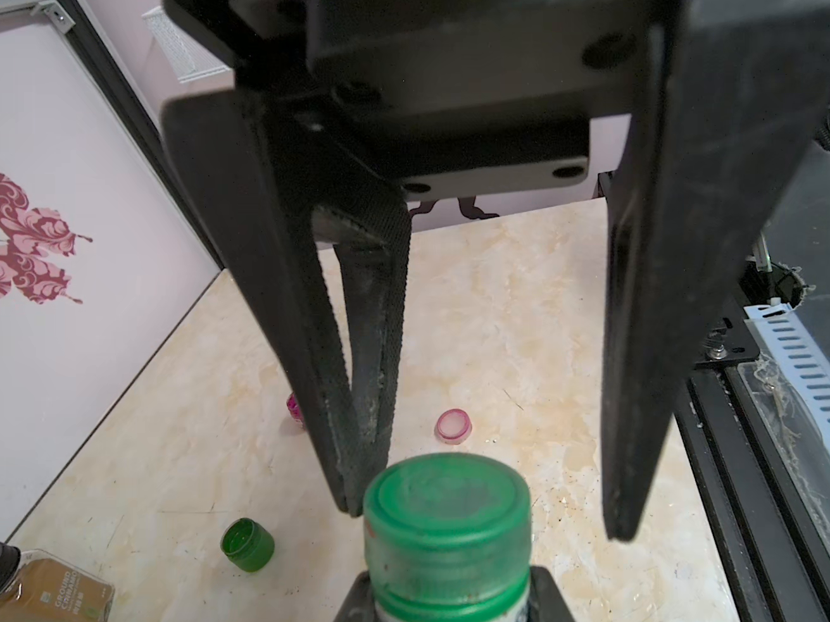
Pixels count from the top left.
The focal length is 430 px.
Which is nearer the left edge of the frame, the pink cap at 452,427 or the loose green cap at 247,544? the loose green cap
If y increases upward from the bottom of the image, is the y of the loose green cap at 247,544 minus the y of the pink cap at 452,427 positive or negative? negative
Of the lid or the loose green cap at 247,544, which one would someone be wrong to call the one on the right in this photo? the loose green cap
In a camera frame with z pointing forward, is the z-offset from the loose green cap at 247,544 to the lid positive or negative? negative
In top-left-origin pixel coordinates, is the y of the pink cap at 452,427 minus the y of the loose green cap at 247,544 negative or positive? negative
